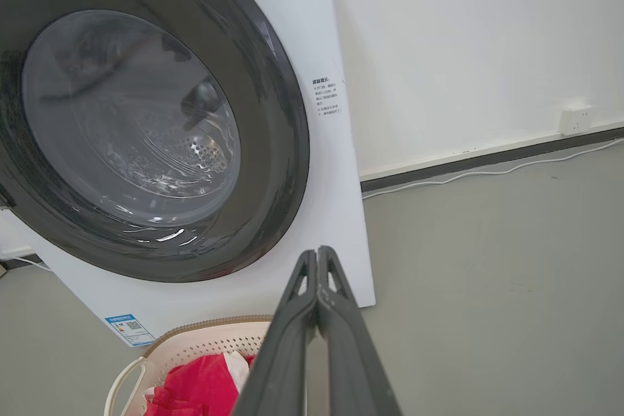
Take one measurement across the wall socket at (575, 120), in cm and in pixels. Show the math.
Real span ≈ 9.5 cm
Edges: (560, 123), (591, 119)
Apparent span = √((591 - 560)² + (123 - 119)²) = 31 px
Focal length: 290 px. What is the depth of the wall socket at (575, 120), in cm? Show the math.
Distance from the camera = focal length · real span / apparent span = 290 · 9.5 / 31 = 88.9 cm
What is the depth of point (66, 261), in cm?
50.3
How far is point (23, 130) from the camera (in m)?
0.376
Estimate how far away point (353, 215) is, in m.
0.475
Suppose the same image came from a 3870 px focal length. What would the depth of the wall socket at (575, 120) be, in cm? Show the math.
Distance from the camera = focal length · real span / apparent span = 3870 · 9.5 / 31 = 1186.0 cm
